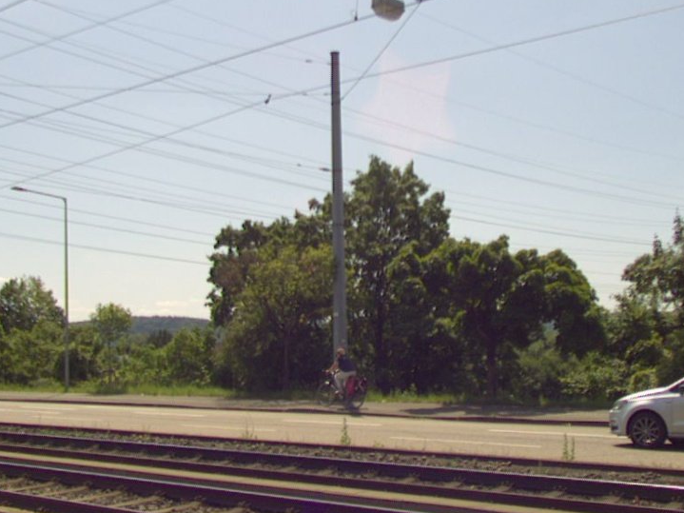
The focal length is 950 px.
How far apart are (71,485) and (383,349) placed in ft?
91.6

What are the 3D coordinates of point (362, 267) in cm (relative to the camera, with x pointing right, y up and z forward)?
(75, -46, 3592)

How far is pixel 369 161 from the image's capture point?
36.7 metres

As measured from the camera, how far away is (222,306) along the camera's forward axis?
41.3 metres

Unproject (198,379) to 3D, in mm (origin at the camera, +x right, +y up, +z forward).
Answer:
(-6044, -5013, 39270)

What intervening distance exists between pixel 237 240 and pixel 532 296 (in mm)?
15854

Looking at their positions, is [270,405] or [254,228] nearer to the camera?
[270,405]

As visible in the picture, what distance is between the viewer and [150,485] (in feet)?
34.1

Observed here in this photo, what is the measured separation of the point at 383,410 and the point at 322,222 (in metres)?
11.0

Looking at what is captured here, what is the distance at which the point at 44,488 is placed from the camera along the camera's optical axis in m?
11.2

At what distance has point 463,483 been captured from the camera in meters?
11.3

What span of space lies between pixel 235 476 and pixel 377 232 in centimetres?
2286

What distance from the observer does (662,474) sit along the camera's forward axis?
10.7m

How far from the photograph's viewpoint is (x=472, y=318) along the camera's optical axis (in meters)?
28.0

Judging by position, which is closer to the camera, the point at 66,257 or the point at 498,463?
the point at 498,463

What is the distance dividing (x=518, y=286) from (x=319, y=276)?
7.70 metres

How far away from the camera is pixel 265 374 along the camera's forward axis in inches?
1340

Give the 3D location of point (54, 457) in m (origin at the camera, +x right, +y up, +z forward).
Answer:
(-4.40, -2.97, 14.12)

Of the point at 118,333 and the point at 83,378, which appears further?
the point at 83,378

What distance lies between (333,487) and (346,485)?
84 centimetres

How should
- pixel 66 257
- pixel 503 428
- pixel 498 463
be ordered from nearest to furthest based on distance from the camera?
pixel 498 463
pixel 503 428
pixel 66 257

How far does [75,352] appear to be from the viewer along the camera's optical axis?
4658 cm

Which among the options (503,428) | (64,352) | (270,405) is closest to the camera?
(503,428)
